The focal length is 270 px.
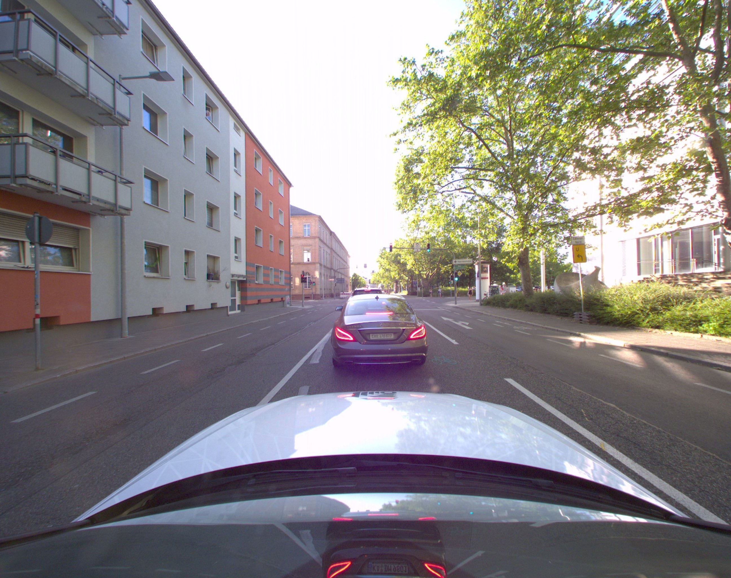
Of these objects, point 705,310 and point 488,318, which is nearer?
point 705,310

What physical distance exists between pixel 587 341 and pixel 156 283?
14979mm

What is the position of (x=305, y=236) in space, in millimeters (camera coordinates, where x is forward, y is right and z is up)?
(44864, -10696, 8290)

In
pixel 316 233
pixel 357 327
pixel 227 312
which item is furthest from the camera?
pixel 316 233

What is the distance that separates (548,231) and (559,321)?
11.7 meters

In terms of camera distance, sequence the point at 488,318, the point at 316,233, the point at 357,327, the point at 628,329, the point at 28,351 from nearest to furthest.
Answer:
the point at 357,327 → the point at 28,351 → the point at 628,329 → the point at 488,318 → the point at 316,233

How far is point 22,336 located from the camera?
6760mm

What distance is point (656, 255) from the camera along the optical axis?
2130 centimetres

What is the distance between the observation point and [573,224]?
54.7 ft

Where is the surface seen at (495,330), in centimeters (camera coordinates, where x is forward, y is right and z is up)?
(1018, 463, -158)

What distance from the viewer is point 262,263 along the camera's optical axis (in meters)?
21.0

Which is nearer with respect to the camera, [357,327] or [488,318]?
[357,327]

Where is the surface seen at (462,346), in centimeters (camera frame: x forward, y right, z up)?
(712, 239, -153)

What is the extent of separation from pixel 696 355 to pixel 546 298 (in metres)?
8.42

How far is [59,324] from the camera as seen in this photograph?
7515 millimetres

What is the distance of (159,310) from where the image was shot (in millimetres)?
11046

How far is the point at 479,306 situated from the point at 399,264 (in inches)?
1761

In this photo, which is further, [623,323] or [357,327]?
[623,323]

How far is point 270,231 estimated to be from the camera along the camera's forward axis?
22.5 metres

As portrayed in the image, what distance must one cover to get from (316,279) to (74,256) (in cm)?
3647

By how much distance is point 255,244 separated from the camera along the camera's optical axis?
1977cm

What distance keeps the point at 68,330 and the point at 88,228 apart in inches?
117

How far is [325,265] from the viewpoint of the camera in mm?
50408
